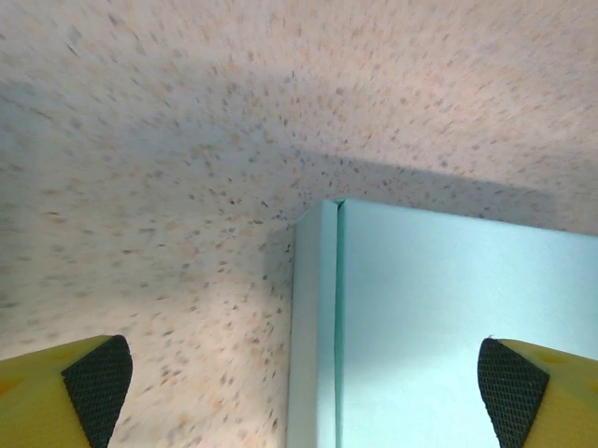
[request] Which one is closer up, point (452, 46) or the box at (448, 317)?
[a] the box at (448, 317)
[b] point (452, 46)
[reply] [a] the box at (448, 317)
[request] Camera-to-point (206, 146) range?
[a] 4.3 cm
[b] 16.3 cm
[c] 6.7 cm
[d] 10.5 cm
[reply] [b] 16.3 cm
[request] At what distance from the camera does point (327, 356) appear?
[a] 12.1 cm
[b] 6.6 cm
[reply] [a] 12.1 cm
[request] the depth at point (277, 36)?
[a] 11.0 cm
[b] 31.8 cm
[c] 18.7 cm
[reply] [c] 18.7 cm
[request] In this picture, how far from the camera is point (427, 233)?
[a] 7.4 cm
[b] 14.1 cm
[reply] [b] 14.1 cm
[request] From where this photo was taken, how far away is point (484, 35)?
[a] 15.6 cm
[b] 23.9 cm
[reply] [b] 23.9 cm
